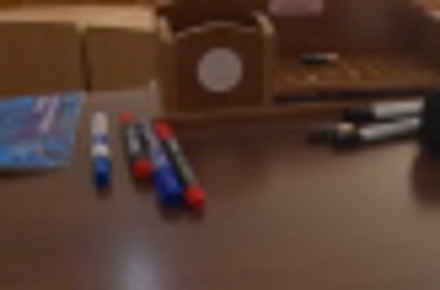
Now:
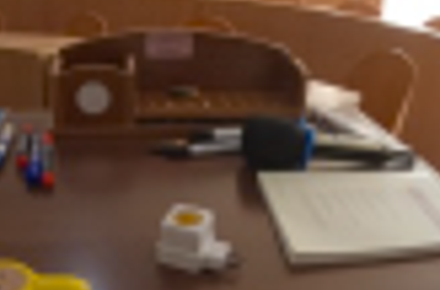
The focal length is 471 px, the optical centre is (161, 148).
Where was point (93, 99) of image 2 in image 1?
[222, 72]
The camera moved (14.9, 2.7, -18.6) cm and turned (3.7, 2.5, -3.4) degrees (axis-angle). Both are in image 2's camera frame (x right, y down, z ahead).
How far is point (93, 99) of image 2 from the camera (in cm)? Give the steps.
Match in image 1: (222, 72)
Lens distortion: small
Corrected for the turn = (222, 72) rotated by (-3.7, -2.5, 3.4) degrees = (204, 106)
Disparity in x = 204 − 93 = 111 px
Pixels from centre = 204 − 161 = 43 px
Depth = (focal length × move right − pixels from centre × move ahead) / disparity = (471 × 14.9 − 43 × (-18.6)) / 111 = (7017.9 − (-799.8)) / 111 = 7817.7 / 111 = 70.4 cm
